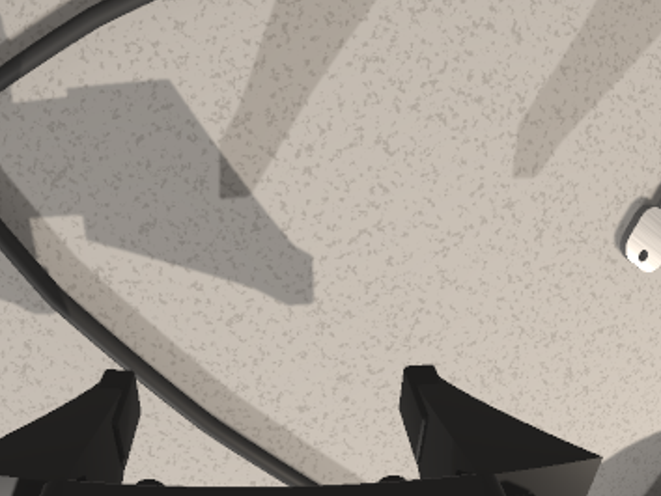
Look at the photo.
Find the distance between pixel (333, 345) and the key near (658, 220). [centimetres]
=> 10.8 centimeters
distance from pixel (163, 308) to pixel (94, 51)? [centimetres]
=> 7.0 centimeters
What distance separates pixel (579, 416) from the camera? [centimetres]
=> 18.5 centimeters
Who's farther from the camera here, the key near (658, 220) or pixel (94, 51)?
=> The key near (658, 220)
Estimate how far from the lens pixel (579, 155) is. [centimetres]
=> 15.1 centimeters
